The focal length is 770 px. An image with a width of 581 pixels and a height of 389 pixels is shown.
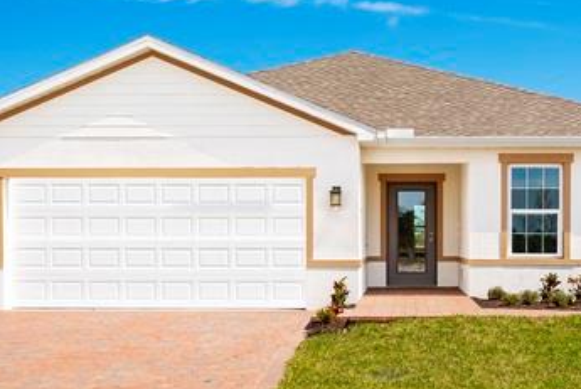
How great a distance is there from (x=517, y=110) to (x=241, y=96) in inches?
268

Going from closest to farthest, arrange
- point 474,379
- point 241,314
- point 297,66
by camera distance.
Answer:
point 474,379, point 241,314, point 297,66

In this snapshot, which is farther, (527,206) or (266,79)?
(266,79)

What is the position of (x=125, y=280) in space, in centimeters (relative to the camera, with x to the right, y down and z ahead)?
(-333, 174, 1616)

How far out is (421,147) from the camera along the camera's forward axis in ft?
54.2

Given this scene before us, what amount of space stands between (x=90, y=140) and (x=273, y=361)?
7.09 metres

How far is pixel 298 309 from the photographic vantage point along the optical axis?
15731 mm

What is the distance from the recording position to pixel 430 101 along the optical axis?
19.2 meters

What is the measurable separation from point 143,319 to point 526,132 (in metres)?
8.81

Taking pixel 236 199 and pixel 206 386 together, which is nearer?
pixel 206 386

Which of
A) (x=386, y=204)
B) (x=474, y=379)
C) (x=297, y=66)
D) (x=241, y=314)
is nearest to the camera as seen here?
(x=474, y=379)

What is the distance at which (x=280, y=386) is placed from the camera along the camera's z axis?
385 inches

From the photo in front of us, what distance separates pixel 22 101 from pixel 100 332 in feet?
17.3

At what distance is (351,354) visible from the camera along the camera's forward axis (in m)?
11.5

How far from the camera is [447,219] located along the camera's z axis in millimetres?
18077

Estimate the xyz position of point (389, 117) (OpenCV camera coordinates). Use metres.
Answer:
(2.36, -1.84, 18.08)

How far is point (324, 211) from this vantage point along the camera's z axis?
1561 cm

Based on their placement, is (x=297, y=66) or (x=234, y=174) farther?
(x=297, y=66)

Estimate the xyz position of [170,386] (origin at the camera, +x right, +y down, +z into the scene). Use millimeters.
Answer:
(-1495, 2423, 10028)

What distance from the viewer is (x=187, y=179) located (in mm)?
15958

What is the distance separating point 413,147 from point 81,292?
7556 millimetres

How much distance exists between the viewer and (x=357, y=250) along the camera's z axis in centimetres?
1567

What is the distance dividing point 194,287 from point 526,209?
7257 mm
